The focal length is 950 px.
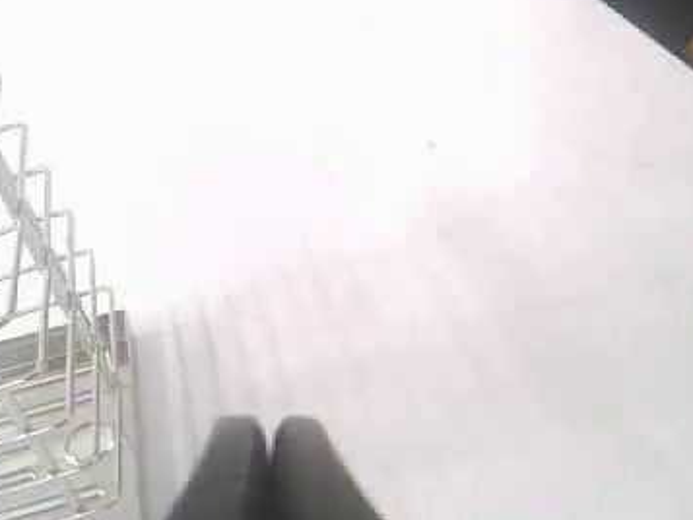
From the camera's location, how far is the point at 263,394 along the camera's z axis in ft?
1.075

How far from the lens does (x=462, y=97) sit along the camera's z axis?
45.7cm

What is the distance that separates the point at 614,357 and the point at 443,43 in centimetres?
23.0

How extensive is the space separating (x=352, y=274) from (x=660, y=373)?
0.374 feet

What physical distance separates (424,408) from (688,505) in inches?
3.15

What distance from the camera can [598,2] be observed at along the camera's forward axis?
0.512 metres

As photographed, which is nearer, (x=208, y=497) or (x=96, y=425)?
(x=208, y=497)

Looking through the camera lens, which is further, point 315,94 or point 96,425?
point 315,94

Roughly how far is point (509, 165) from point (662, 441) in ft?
0.490

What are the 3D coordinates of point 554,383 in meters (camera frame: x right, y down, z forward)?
(0.066, 0.039, 0.318)

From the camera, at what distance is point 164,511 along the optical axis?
0.295 meters

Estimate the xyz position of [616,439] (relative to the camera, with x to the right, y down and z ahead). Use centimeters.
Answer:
(8.0, 5.3, 29.8)

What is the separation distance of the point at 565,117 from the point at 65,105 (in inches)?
10.14

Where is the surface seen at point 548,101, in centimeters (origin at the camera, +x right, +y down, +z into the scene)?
(9.1, -7.2, 44.5)

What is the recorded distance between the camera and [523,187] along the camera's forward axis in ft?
1.306

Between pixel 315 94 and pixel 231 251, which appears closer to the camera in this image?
pixel 231 251

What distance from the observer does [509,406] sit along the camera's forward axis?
31.2cm

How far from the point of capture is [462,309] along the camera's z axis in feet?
1.142

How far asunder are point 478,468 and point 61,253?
0.204m

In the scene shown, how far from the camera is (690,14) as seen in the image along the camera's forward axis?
1.911 meters

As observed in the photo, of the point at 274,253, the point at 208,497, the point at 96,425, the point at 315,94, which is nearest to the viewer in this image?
the point at 208,497

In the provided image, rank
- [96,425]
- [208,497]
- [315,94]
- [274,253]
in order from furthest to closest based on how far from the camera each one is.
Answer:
1. [315,94]
2. [274,253]
3. [96,425]
4. [208,497]

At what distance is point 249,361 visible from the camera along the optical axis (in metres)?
0.340
